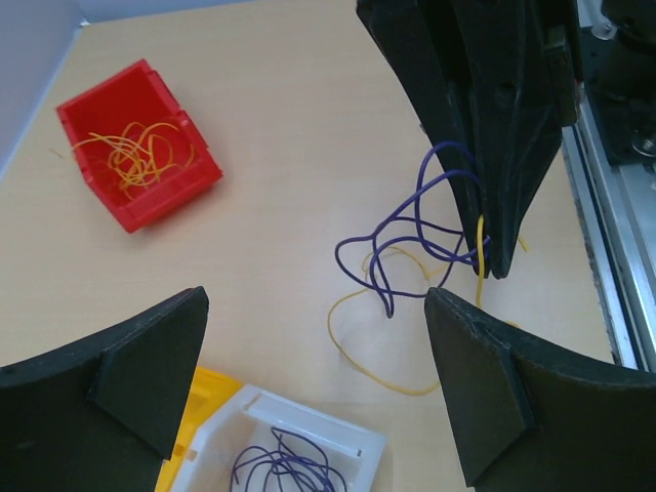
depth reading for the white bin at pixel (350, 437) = 0.289 metres
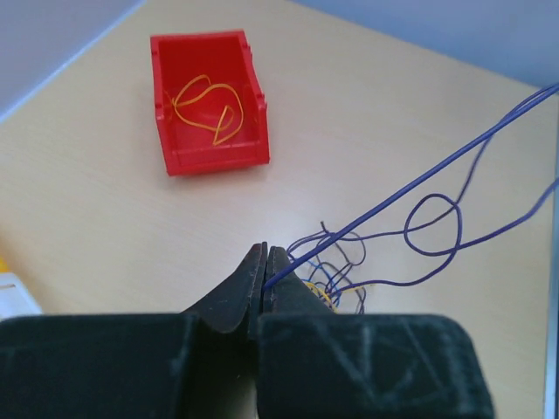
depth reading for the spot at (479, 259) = 0.404 metres
